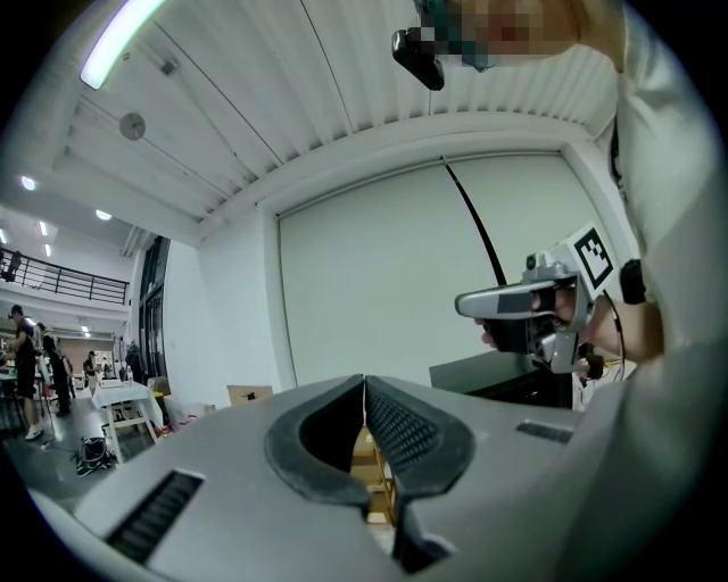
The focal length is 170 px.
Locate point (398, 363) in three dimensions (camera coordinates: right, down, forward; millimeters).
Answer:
(260, 526, 1187)

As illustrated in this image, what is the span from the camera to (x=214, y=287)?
5.017ft

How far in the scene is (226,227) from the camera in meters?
1.640

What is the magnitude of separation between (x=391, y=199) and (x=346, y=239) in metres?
0.545

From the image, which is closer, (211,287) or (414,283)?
(414,283)

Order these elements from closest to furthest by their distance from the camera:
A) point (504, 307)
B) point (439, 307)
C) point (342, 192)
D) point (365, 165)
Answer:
1. point (504, 307)
2. point (439, 307)
3. point (365, 165)
4. point (342, 192)

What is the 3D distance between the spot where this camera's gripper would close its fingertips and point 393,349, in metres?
1.184

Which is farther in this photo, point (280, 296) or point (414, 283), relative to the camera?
point (280, 296)

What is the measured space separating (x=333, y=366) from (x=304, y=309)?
0.530m

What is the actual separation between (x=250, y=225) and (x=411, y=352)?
1898mm

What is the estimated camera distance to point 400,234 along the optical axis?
1348 millimetres

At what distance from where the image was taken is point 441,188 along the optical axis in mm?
1340

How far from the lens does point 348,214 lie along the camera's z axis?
4.875 ft

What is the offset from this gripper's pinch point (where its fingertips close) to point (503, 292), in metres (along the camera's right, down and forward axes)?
(0.120, -0.052, 0.022)

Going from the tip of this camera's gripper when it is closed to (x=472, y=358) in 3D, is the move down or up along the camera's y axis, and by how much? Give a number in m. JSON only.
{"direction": "down", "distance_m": 0.261}

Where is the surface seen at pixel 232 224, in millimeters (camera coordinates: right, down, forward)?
(-1481, -759, 1620)

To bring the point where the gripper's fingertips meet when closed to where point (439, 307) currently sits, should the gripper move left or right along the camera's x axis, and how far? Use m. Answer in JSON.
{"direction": "right", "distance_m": 0.553}

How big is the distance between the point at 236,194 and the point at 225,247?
0.609 metres

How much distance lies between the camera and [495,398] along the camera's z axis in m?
0.380

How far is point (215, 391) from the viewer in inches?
52.12

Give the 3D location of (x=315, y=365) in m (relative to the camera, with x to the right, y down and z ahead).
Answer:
(-0.383, 0.605, 1.309)

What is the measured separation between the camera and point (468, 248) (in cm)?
122.1

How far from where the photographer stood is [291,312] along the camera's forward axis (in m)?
1.442

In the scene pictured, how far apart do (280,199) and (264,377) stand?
163.9 centimetres

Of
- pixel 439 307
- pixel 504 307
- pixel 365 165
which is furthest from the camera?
pixel 365 165

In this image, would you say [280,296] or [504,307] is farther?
[280,296]

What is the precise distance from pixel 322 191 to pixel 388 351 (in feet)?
5.196
